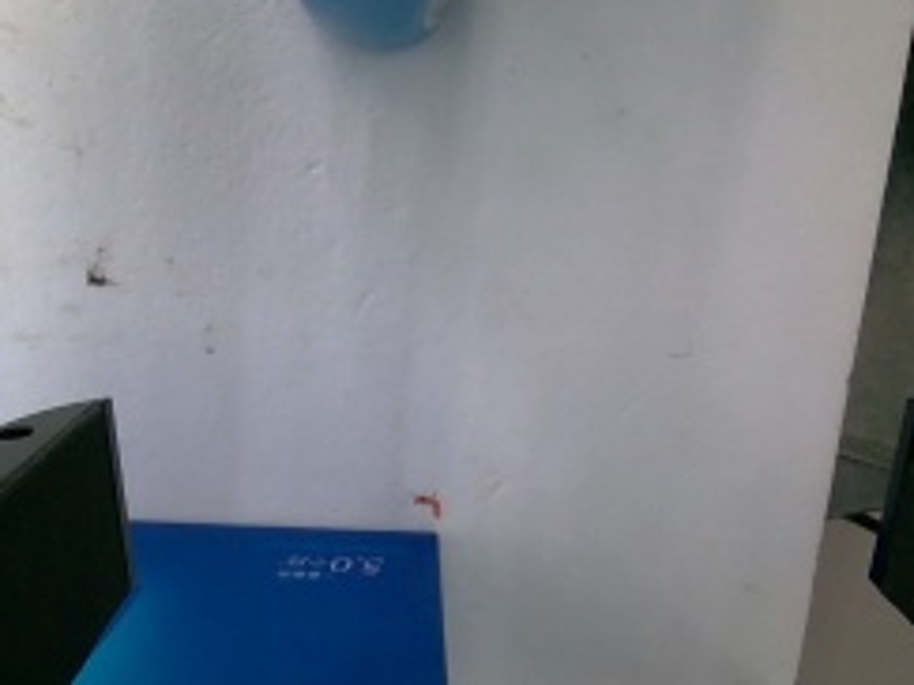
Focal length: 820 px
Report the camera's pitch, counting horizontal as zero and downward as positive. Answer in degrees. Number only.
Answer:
79
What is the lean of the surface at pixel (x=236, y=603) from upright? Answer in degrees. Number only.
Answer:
3
